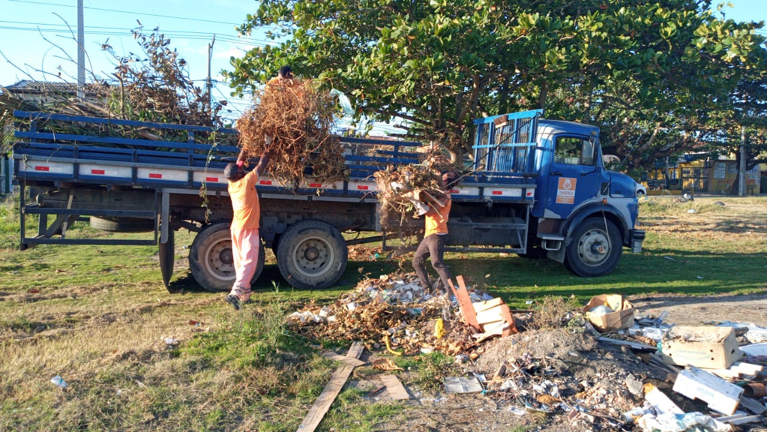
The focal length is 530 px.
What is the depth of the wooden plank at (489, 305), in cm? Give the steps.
Endpoints: (473, 308), (501, 299)
Actual span ≈ 30.4 cm
Span in the image = √((501 - 473)² + (308 - 299)²) = 29 px
Depth = focal length · actual span / span in the image = 530 · 30.4 / 29 = 555.6 cm
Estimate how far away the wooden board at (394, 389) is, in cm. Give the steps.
Endpoints: (380, 375), (409, 399)
Actual span ≈ 30.7 cm
Span in the image = √((409 - 380)² + (399 - 375)²) = 38 px
Depth = focal length · actual span / span in the image = 530 · 30.7 / 38 = 428.2 cm
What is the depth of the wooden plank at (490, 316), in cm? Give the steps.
Endpoints: (477, 318), (501, 312)
Actual span ≈ 26.2 cm
Span in the image = √((501 - 477)² + (318 - 312)²) = 25 px
Depth = focal length · actual span / span in the image = 530 · 26.2 / 25 = 555.4 cm
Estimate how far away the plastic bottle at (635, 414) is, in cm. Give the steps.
Endpoints: (623, 422), (651, 409)
Actual span ≈ 23.1 cm
Span in the image = √((651 - 623)² + (422 - 409)²) = 31 px
Depth = focal length · actual span / span in the image = 530 · 23.1 / 31 = 394.9 cm
